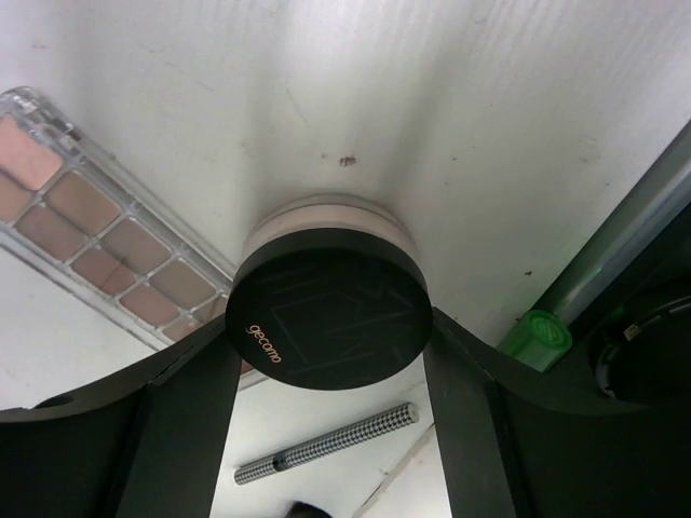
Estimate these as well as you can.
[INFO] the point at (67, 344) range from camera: 196 millimetres
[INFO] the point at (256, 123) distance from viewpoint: 123 millimetres
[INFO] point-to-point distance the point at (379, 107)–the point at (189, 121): 55 millimetres
